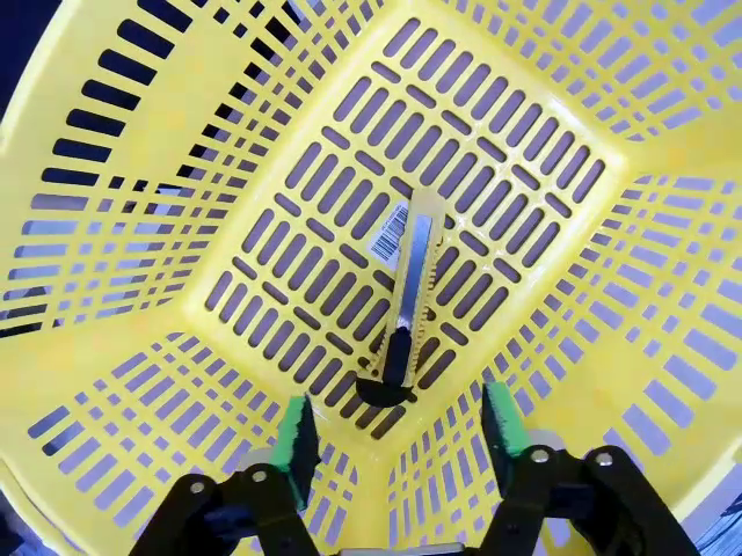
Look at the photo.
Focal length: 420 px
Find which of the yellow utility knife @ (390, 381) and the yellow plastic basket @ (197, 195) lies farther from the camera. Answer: The yellow utility knife.
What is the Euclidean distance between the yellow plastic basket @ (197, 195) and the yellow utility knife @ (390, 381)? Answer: Approximately 6.4 inches.
